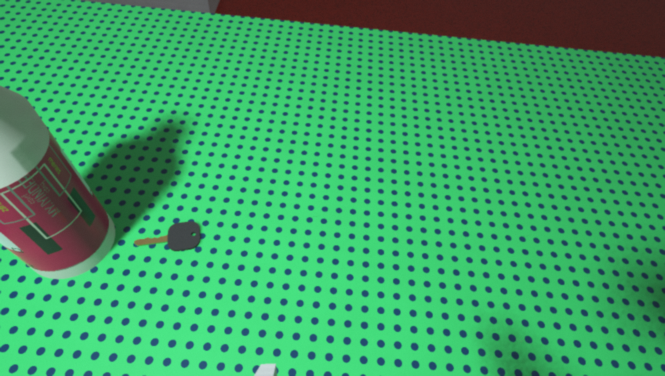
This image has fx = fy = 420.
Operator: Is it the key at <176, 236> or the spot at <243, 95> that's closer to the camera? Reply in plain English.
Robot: The key at <176, 236>, I think.
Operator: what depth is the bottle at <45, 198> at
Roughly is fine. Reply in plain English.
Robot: 28 cm.
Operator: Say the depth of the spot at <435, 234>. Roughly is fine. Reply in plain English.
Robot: Approximately 39 cm.
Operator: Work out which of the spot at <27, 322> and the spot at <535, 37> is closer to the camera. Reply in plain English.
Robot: The spot at <27, 322> is closer.
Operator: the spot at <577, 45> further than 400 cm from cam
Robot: nope
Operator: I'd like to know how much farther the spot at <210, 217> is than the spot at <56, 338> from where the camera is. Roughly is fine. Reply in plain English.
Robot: Approximately 7 cm.
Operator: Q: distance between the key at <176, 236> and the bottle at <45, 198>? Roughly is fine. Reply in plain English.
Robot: That's roughly 11 cm.
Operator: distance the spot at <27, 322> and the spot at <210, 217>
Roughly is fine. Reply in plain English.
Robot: Close to 16 cm.
